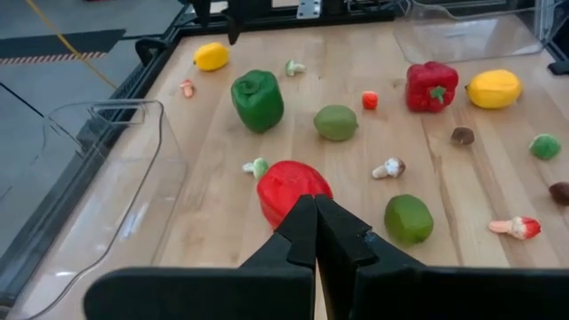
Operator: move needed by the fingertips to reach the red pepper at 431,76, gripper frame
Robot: Looks like 19.1 centimeters right, 3.2 centimeters up and 32.1 centimeters forward.
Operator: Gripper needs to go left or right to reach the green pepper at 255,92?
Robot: I'd say left.
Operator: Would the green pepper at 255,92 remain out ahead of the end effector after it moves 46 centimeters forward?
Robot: No
